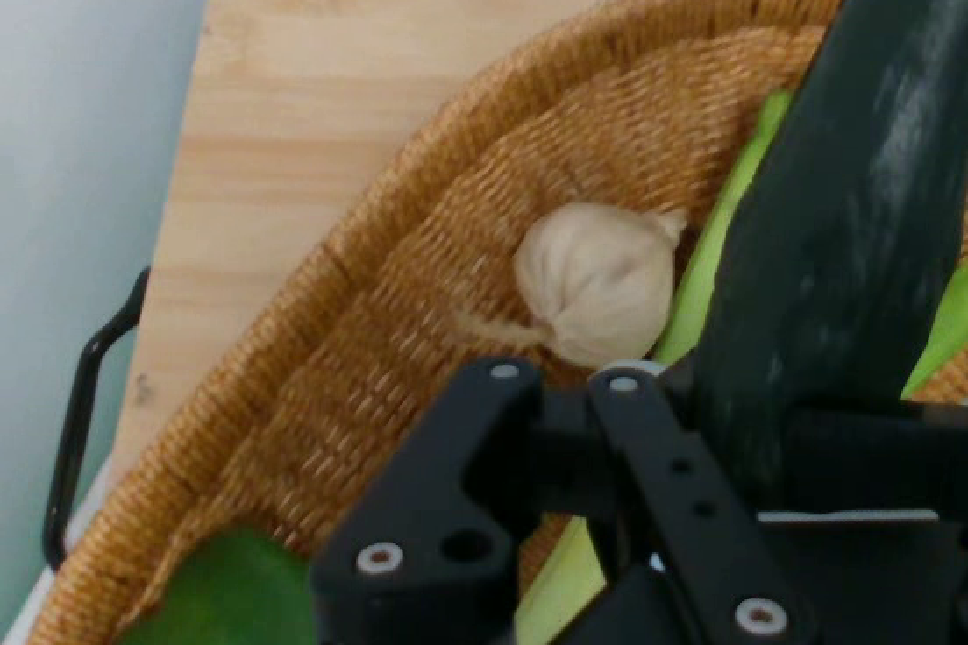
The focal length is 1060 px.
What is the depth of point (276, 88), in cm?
38.8
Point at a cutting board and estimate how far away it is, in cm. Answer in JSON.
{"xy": [325, 62], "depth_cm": 38.9}
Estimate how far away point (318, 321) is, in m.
0.295
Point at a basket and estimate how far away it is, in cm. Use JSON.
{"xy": [628, 106], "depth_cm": 32.4}
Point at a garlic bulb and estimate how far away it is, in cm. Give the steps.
Location: (593, 263)
Edge pixels: (514, 269), (670, 296)
Size in pixels = sqrt((670 - 514)**2 + (296 - 269)**2) = 158 px
Actual size ~ 4.7 cm
Depth = focal length * actual size / size in pixels = 1060 * 4.7 / 158 = 31.5 cm
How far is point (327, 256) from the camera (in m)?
0.288
